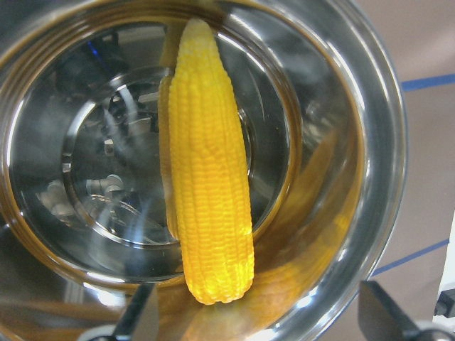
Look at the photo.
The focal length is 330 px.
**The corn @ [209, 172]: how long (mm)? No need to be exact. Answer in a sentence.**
It's 178mm long.

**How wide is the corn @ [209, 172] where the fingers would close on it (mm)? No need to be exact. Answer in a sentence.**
I'd estimate 46mm.

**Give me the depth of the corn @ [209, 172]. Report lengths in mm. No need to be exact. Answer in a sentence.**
It's 192mm away.

